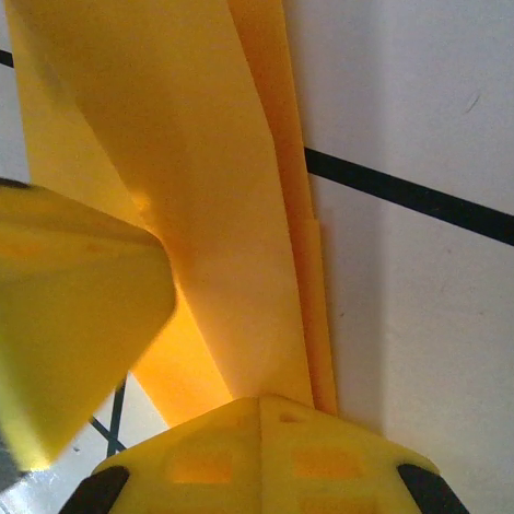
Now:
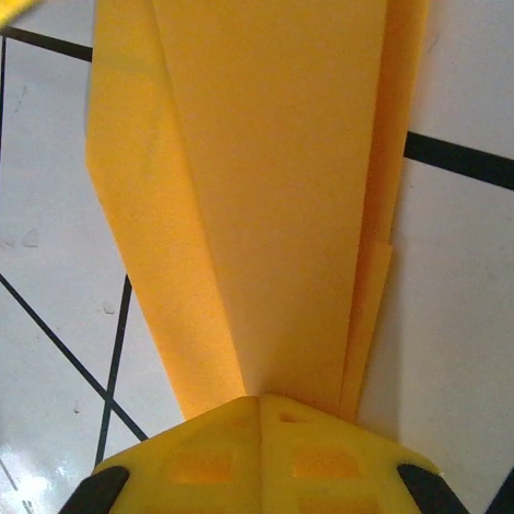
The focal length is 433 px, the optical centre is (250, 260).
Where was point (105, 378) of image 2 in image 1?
[107, 420]
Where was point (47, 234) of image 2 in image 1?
hidden
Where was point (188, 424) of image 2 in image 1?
on the gripper
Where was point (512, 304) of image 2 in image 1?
out of view
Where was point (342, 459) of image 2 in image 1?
on the gripper
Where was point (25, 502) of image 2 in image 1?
out of view
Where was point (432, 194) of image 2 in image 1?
[474, 264]
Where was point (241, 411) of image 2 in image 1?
on the gripper
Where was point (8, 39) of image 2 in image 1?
out of view
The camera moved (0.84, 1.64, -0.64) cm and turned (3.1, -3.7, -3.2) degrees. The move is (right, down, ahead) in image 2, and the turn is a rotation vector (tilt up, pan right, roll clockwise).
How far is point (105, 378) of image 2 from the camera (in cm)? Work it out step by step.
Match in image 1: (107, 420)
Lens distortion: small
Corrected for the turn = (107, 420) rotated by (-3.1, 3.7, 3.2) degrees = (125, 436)
Disparity in y = 436 - 378 = 58 px
Pixels from centre = 436 - 260 = 176 px
Depth = (focal length × move down - pixels from centre × move ahead) / disparity = (433 × 1.64 - 176 × (-0.64)) / 58 = (710.12 - (-112.64)) / 58 = 822.76 / 58 = 14.2 cm
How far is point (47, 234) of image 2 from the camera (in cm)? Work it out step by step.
Match in image 1: hidden, so can't triangulate
Estimated depth ≈ 15.7 cm
